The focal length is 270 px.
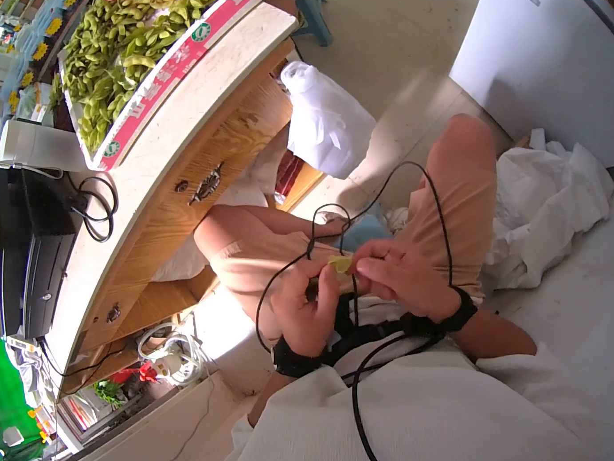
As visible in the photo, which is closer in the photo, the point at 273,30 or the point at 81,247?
the point at 273,30

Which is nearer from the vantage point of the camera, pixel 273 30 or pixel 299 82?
pixel 273 30

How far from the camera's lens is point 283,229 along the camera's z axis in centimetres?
60.7

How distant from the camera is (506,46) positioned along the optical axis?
0.49m

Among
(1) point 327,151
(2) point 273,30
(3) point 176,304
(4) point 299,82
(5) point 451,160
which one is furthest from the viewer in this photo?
(3) point 176,304

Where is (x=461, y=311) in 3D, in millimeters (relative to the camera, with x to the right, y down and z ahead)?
(185, 98, 278)

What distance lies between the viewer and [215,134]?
36.1 cm

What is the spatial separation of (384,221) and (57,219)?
3.056 feet

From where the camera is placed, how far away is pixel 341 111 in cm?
48.2

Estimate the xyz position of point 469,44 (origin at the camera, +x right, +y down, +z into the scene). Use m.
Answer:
(0.557, -0.612, 0.625)

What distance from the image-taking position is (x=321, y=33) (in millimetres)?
965

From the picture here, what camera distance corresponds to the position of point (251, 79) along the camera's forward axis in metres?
0.31

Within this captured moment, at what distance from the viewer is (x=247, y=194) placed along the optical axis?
3.230 feet

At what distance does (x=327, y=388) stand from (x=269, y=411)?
2.98 inches

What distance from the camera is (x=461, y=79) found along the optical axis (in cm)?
84.6

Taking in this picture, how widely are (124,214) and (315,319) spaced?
0.31m

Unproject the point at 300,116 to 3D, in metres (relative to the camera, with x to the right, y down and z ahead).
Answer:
(-0.010, -0.198, 0.443)

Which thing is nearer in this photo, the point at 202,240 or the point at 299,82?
the point at 299,82

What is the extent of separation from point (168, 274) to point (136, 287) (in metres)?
0.43

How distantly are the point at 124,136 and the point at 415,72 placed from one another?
1.16 metres

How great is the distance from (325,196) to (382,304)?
71.2cm

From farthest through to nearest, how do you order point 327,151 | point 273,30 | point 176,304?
point 176,304 → point 327,151 → point 273,30

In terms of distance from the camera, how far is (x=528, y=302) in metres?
0.51
